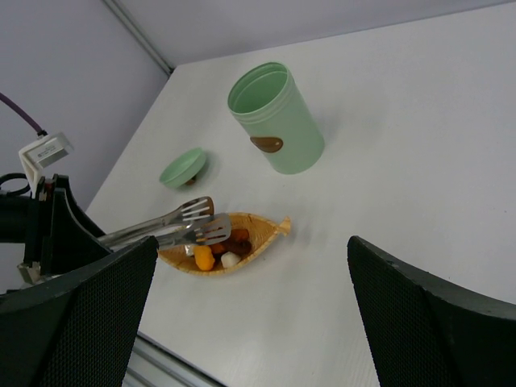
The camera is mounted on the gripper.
Should you shift left or right to be lined up with the orange leaf-shaped tray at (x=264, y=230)? -> right
Determine the axial distance between the fingertips and the food at (x=230, y=258). Use centimetres. Just the number. -> 15.5
Lateral shift needed to align the end effector with the food at (x=230, y=258)? Use centimetres. -> left 3.8
Estimate the camera's range to the orange leaf-shaped tray. Use centimetres. Just the number. -> 48.3
